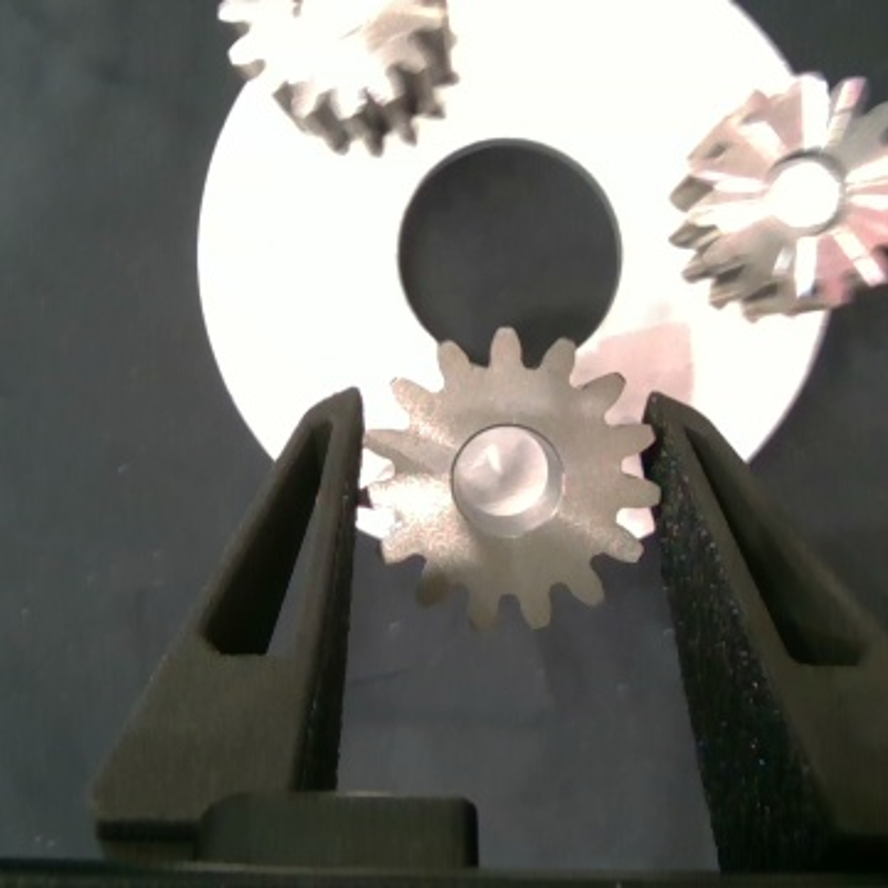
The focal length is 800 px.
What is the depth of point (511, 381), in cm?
11.1
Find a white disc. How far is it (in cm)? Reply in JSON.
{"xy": [600, 77], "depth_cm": 17.4}
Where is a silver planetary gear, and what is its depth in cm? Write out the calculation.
Location: (509, 492)
Endpoints: (499, 332), (525, 619)
Span in the image = √((525 − 499)² + (619 − 332)²) = 288 px
Real span ≈ 4.0 cm
Depth = focal length × real span ÷ span in the image = 800 × 4.0 ÷ 288 = 11.1 cm
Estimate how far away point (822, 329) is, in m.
0.18
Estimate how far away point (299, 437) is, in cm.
10.7
